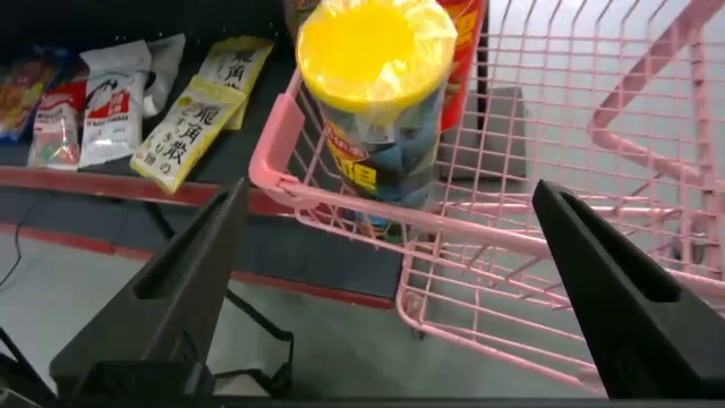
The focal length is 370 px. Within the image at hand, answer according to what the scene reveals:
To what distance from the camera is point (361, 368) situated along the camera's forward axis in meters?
0.915

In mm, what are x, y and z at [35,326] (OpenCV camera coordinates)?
(-1068, 397, 1236)

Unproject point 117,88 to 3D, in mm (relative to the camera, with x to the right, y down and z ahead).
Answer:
(-430, -210, 661)

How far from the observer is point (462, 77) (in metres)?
0.333

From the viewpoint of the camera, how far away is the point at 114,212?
119.4 centimetres

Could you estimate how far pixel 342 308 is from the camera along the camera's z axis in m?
0.982

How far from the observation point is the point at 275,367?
3.184 feet

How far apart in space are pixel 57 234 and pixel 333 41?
1467mm

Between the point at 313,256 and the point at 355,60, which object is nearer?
the point at 355,60

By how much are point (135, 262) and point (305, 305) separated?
62.5cm

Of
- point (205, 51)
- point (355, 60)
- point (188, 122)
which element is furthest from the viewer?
point (205, 51)

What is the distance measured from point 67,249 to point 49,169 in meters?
0.812

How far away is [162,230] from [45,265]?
0.587m

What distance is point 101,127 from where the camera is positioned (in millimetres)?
654

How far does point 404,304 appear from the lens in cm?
84.5

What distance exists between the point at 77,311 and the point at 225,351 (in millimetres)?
588

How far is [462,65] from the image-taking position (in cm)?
31.6

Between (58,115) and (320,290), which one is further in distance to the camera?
(320,290)

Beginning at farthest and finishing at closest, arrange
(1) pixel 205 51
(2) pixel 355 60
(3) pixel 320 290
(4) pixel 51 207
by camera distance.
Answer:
(4) pixel 51 207, (3) pixel 320 290, (1) pixel 205 51, (2) pixel 355 60

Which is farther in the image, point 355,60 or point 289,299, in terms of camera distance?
point 289,299

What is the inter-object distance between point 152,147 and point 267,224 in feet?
1.465

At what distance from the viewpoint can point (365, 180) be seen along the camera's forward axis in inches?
9.13

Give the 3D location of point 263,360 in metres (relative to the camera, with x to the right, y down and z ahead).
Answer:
(-0.252, 0.408, 0.984)
